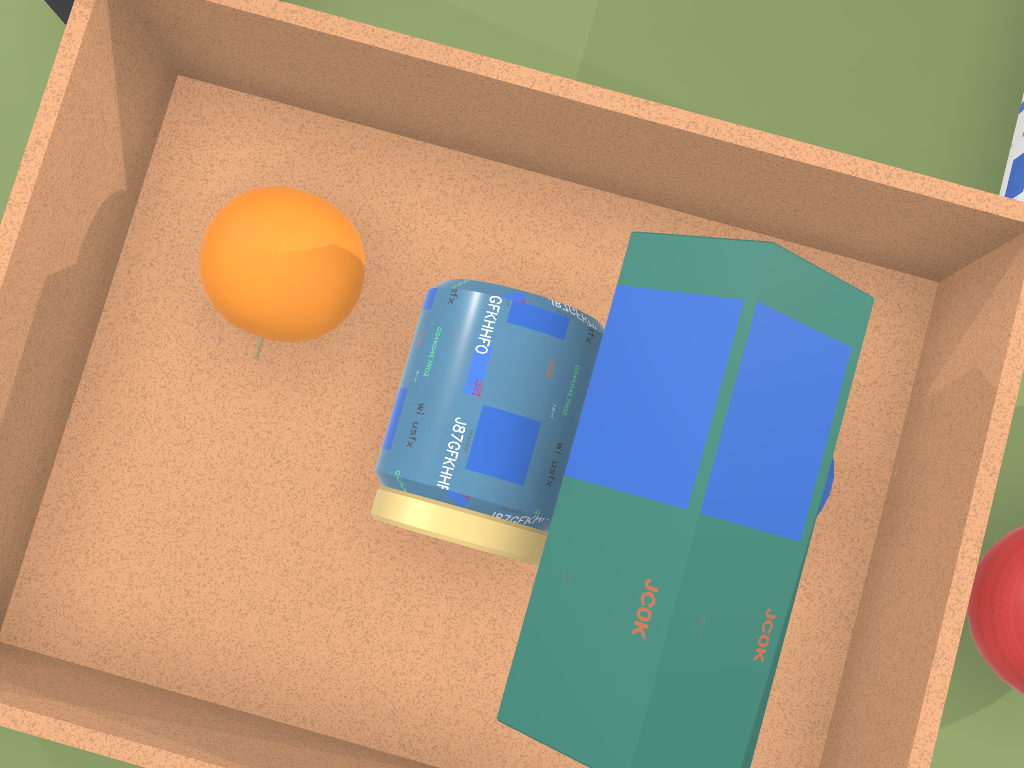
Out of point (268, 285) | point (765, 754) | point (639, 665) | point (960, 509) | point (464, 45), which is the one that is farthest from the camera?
point (464, 45)

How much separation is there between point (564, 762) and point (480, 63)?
12.46 inches

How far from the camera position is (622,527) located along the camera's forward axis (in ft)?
1.609

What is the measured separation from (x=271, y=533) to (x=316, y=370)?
3.15 inches

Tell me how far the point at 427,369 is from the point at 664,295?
0.108 m

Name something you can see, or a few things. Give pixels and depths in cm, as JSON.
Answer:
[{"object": "box", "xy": [686, 505], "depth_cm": 47.1}]

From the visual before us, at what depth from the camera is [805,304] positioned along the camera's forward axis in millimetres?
491

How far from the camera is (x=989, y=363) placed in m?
0.520

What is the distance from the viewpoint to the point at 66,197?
0.544 m

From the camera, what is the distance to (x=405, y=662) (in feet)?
1.983

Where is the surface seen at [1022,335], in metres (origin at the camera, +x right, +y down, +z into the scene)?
(0.199, -0.019, 0.504)

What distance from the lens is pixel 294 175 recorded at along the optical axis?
24.82 inches

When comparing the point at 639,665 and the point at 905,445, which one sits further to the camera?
the point at 905,445

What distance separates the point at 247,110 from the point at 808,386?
1.015 ft

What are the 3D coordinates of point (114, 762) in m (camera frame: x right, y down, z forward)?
(-0.185, 0.176, 0.602)

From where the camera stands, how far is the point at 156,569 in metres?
0.609

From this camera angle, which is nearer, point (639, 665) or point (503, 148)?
point (639, 665)

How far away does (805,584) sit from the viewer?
0.609 metres
